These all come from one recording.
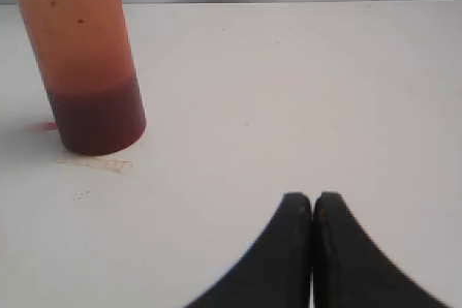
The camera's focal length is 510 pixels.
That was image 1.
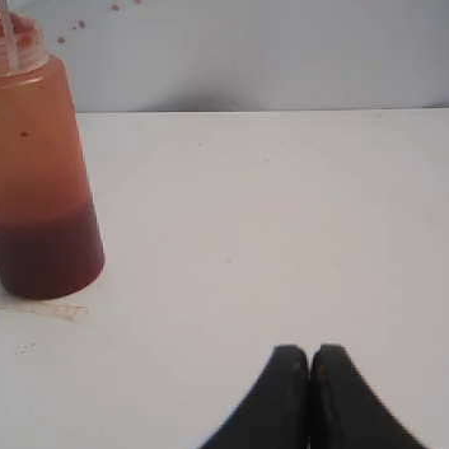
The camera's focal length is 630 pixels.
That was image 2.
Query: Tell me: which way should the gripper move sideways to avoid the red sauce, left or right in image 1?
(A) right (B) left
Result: A
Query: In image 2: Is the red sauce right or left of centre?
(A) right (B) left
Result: B
